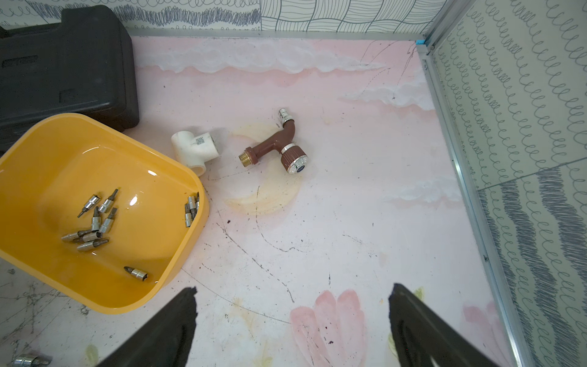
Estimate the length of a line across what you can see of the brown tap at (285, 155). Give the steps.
Physical size ≈ 7.4 cm
Edges: (266, 139), (301, 170)
Size in the image = √((301 - 266)² + (170 - 139)²) = 47 px
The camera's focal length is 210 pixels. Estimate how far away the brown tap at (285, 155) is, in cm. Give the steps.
Distance = focal length · physical size / size in the image = 210 · 7.4 / 47 = 33.1 cm
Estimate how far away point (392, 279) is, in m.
0.303
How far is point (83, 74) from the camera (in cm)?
28.6
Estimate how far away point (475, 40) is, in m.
0.397
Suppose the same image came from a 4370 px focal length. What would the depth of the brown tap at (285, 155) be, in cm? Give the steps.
Distance = focal length · physical size / size in the image = 4370 · 7.4 / 47 = 688.0 cm
